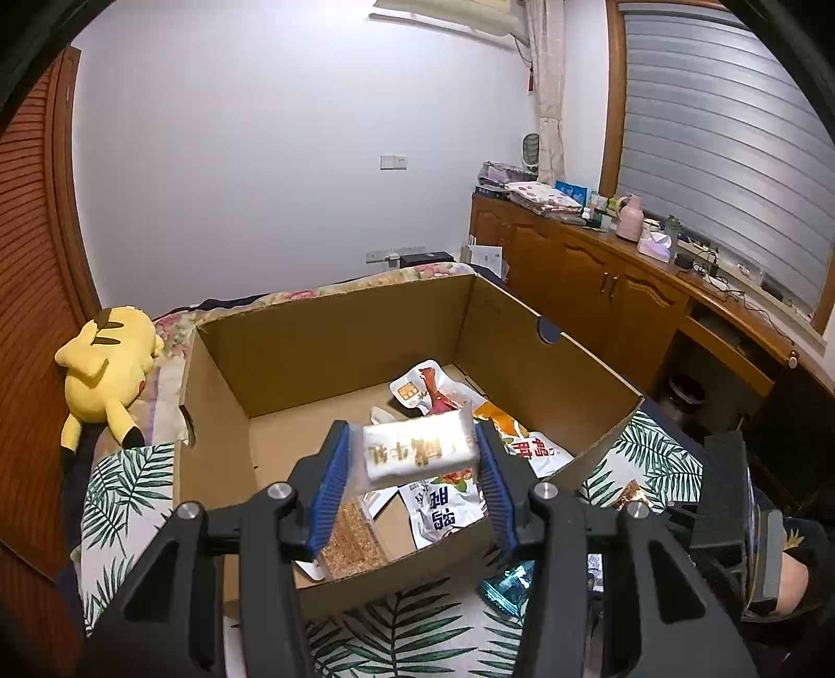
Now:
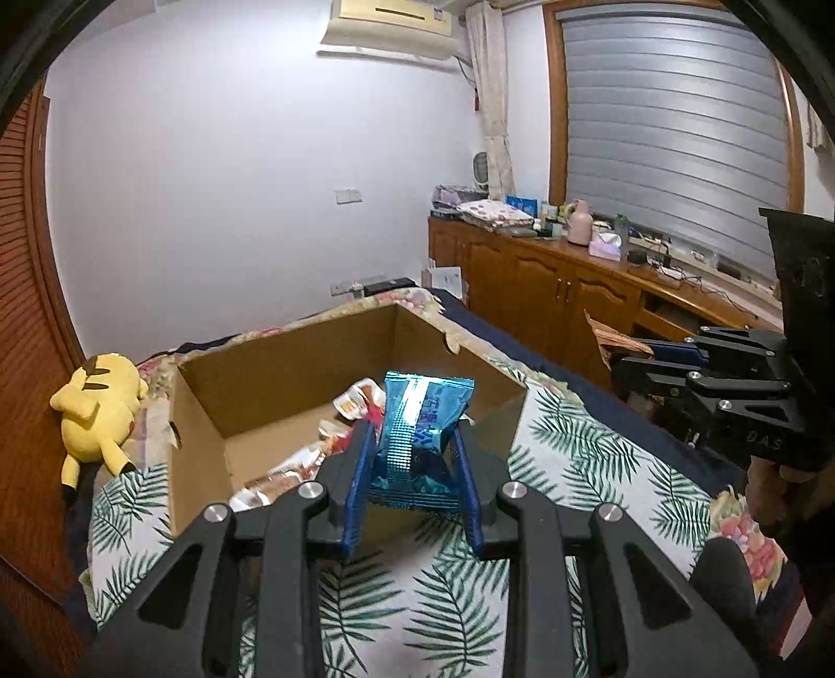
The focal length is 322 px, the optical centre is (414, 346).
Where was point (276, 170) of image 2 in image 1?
[319, 130]
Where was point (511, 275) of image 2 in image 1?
[555, 262]
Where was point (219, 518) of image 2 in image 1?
on the gripper
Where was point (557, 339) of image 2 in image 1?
[596, 334]
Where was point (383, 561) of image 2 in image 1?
[451, 591]
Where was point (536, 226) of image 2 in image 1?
[585, 215]
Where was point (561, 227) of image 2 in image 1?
[610, 219]
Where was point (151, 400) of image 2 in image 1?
[166, 359]
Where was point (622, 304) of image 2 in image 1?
[668, 308]
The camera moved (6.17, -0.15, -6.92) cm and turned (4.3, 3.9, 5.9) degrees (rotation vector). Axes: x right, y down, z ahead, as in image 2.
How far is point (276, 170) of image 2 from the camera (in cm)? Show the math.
Same point in image 1: (319, 130)
Lens distortion: too large to triangulate
Depth by eye ≈ 152.6 cm
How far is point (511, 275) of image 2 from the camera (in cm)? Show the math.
Same point in image 1: (555, 262)
Lens distortion: too large to triangulate
Depth by eye ≈ 168.4 cm
